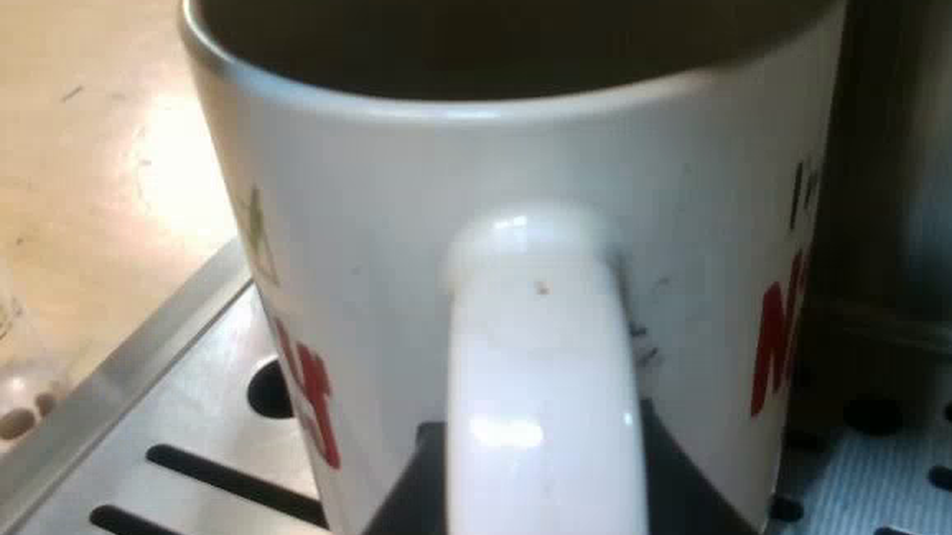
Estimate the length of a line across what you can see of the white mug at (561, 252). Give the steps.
Physical span ~ 7.6 cm
Edges: (244, 241), (805, 262)
Apparent span = sqrt((805 - 244)**2 + (262 - 241)**2) = 561 px
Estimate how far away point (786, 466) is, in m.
0.181
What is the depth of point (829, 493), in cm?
17.6
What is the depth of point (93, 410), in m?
0.212
